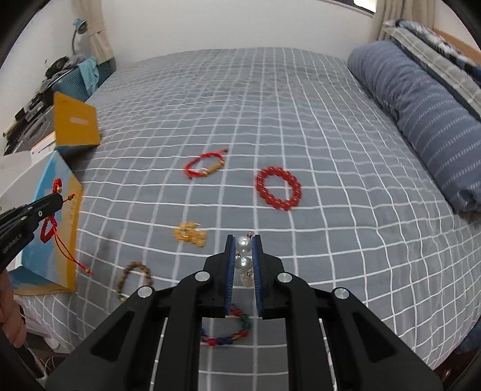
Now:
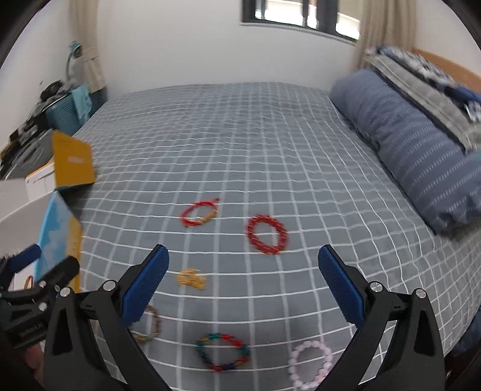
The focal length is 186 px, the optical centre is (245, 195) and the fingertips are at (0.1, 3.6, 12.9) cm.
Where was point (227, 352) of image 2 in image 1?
[224, 322]
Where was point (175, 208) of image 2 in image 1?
[179, 160]
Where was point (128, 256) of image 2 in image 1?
[126, 211]
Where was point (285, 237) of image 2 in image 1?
[299, 192]
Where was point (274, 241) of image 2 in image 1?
[286, 196]
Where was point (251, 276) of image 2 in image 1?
[258, 233]
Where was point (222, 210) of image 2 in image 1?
[230, 162]
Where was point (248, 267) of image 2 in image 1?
[256, 222]
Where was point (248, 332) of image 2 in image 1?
[250, 299]
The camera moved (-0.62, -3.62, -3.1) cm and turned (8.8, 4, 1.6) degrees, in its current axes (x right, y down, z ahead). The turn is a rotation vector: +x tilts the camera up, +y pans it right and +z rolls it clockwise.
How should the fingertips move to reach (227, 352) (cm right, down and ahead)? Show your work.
Match in image 1: (224, 322)
Lens distortion: too large to triangulate
Depth ≈ 17.8 cm
Right of the camera ≈ -2.4 cm
Down from the camera ≈ 20.5 cm
From the fingertips = (right, down, depth) − fingertips = (-2.4, 20.5, 17.8) − (0.1, 3.6, 12.9) = (-2.5, 16.9, 4.9) cm
If I closed now, would that point be between the fingertips? no
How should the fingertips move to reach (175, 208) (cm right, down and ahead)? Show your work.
Match in image 1: (179, 160)
Lens distortion: too large to triangulate
Depth ≈ 35.1 cm
Right of the camera ≈ -13.9 cm
Down from the camera ≈ 2.6 cm
From the fingertips = (right, down, depth) − fingertips = (-13.9, 2.6, 35.1) − (0.1, 3.6, 12.9) = (-14.0, -1.0, 22.2) cm
If I closed now, would that point be between the fingertips? no
